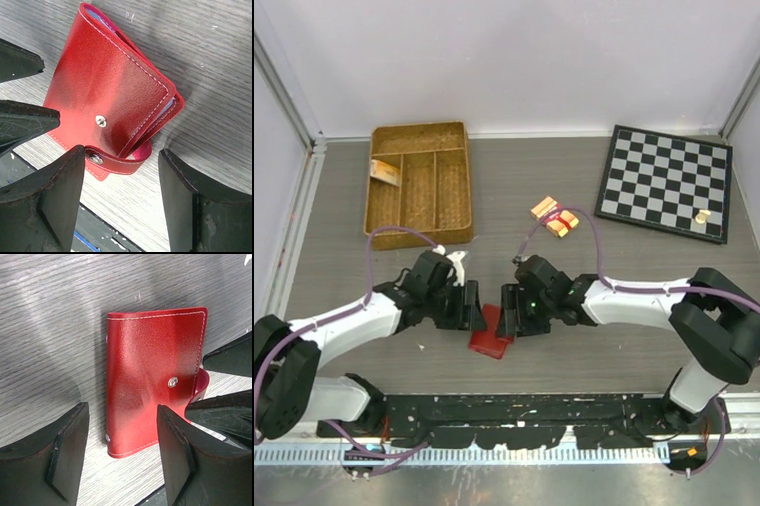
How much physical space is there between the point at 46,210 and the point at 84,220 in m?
0.198

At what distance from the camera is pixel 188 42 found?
114mm

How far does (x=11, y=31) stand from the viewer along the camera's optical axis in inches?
7.12

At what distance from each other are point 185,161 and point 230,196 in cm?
7.7

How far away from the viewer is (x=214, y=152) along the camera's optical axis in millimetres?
134

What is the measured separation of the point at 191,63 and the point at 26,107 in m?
0.092

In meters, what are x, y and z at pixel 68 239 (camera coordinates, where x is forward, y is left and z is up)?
(0.110, 0.028, -0.055)

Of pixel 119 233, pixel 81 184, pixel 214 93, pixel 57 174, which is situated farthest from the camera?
pixel 119 233

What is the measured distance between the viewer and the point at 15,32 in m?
0.179

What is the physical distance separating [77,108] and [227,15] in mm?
102

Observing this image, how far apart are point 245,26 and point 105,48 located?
6.8 centimetres

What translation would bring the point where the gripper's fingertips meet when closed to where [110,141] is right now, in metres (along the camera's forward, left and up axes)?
(0.001, 0.007, 0.007)

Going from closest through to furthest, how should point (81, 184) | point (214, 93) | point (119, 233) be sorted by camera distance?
1. point (214, 93)
2. point (81, 184)
3. point (119, 233)

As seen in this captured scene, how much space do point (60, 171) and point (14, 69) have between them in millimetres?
98

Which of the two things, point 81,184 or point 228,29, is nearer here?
point 228,29

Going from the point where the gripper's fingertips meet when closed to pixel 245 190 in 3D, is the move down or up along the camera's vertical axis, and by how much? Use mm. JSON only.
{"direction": "down", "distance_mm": 21}

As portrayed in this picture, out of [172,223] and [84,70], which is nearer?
[172,223]

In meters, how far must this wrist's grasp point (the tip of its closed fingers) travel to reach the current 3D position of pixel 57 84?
0.064

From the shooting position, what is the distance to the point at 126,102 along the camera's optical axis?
5.11 inches

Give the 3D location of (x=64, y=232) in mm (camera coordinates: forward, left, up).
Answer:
(102, 28, -48)

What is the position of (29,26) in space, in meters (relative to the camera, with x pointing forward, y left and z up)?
(0.169, 0.072, 0.074)

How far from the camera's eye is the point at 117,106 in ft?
0.440

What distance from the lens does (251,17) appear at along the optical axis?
96 millimetres

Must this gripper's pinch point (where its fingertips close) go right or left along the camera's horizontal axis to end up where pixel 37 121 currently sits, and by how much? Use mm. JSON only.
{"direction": "left", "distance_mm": 48}

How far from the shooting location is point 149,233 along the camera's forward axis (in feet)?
0.670

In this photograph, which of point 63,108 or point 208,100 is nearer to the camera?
point 208,100

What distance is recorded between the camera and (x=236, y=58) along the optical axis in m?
0.106
